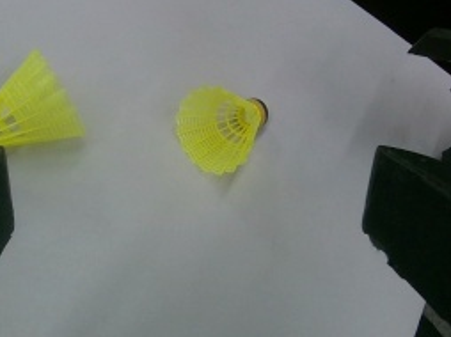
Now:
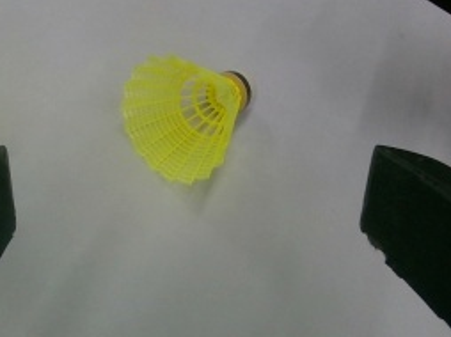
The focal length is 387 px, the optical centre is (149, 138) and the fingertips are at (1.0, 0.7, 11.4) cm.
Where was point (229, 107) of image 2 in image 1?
[251, 124]
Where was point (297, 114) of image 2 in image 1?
[302, 134]
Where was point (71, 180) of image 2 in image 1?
[138, 164]
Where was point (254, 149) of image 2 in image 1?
[267, 157]
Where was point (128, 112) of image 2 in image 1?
[180, 120]
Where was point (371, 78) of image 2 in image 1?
[364, 112]
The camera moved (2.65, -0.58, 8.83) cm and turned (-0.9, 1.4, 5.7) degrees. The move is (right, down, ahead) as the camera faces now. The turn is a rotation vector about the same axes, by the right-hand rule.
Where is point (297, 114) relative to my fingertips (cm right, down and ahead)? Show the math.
In image 1: (302, 134)
Lens distortion: small
With the camera's turn undone = (302, 134) rotated by (0.9, -1.4, -5.7) degrees = (290, 113)
Shift in x = 290 - 297 = -7 px, too small to triangulate
Depth by eye ≈ 25.9 cm
Right of the camera = (x - centre x) * depth / focal length = (297 - 149) * 25.9 / 387 = 9.9 cm
Down from the camera = (y - centre y) * depth / focal length = (114 - 138) * 25.9 / 387 = -1.6 cm
From the fingertips = (right, down, depth) - fingertips = (9.9, -1.6, 25.9) - (1.0, 0.7, 11.4) = (8.9, -2.3, 14.5) cm
Between the fingers? no
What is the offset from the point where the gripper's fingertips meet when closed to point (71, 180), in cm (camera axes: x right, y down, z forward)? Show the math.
In image 1: (138, 164)
Lens distortion: small
With the camera's turn undone = (138, 164) rotated by (0.9, -1.4, -5.7) degrees = (131, 159)
Shift in x = 131 - 71 = 60 px
Pixels from centre = 131 - 149 = -18 px
Depth = (focal length * move right - pixels from centre * move ahead) / shift = (387 * 2.65 - (-18) * 8.83) / 60 = (1025.55 - (-158.94)) / 60 = 1184.49 / 60 = 19.7 cm
Right of the camera = (x - centre x) * depth / focal length = (71 - 149) * 19.7 / 387 = -4.0 cm
Down from the camera = (y - centre y) * depth / focal length = (180 - 138) * 19.7 / 387 = 2.1 cm
From the fingertips = (right, down, depth) - fingertips = (-4.0, 2.1, 19.7) - (1.0, 0.7, 11.4) = (-5.0, 1.4, 8.3) cm
Between the fingers? no
